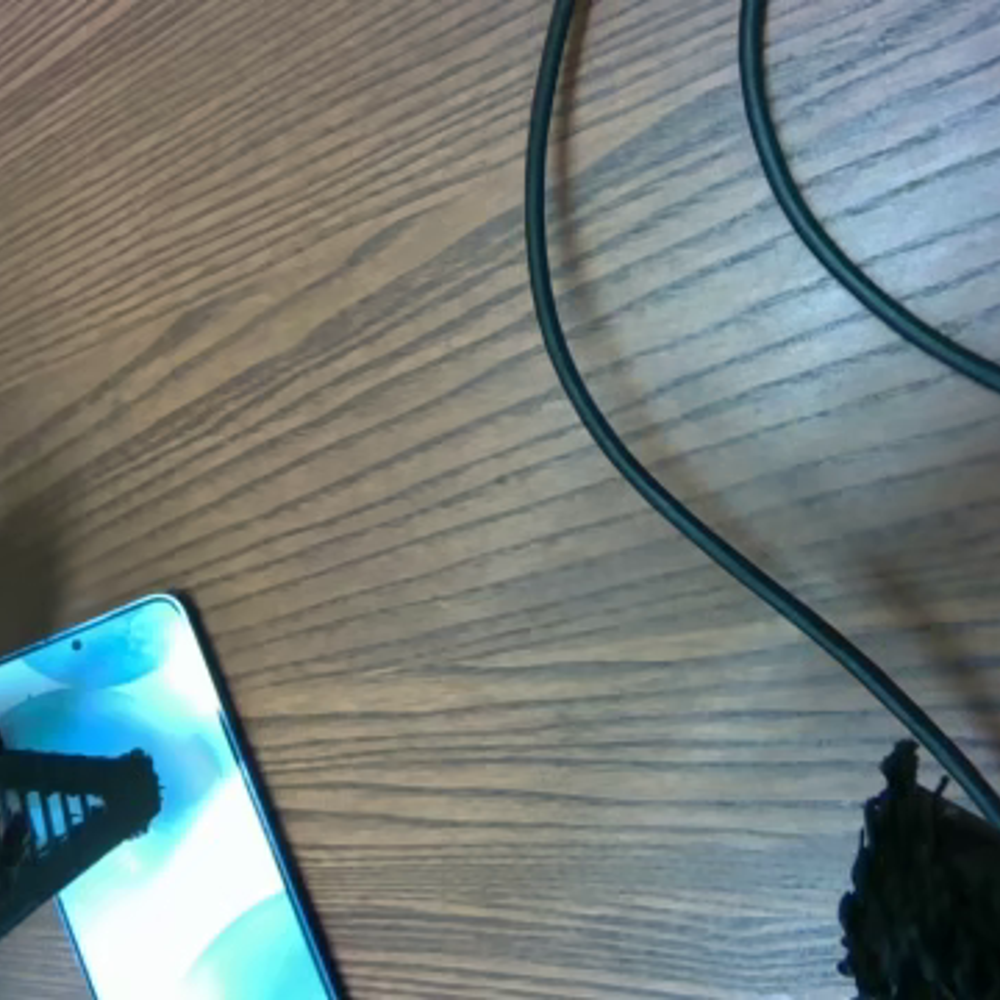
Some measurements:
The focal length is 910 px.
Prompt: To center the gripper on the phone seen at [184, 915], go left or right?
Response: Left.

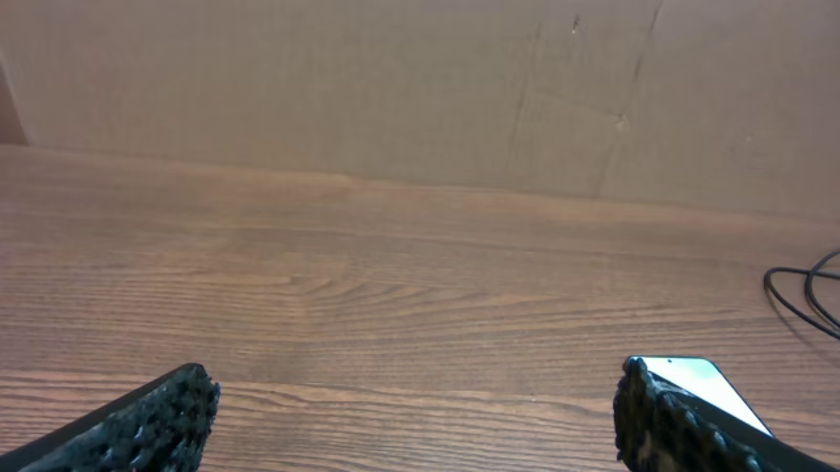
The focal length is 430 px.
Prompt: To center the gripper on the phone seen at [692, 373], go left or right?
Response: Right.

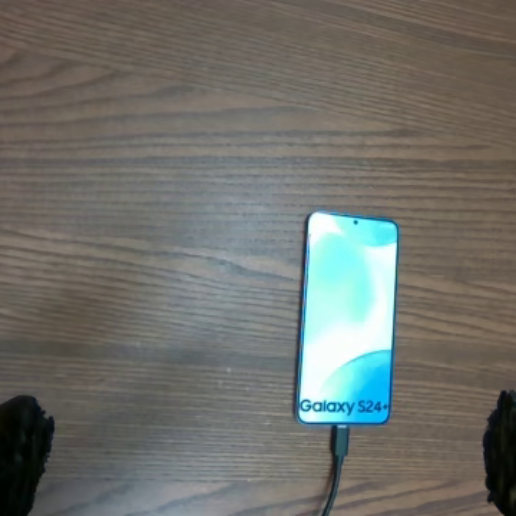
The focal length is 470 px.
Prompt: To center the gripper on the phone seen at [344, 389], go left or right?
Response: Right.

